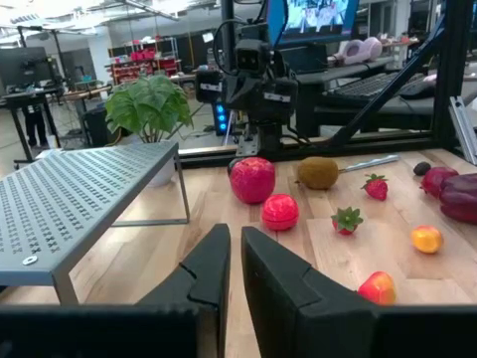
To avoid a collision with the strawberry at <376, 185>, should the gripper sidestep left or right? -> left
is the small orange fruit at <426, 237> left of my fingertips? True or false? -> False
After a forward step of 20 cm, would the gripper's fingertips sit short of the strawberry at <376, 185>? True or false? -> True
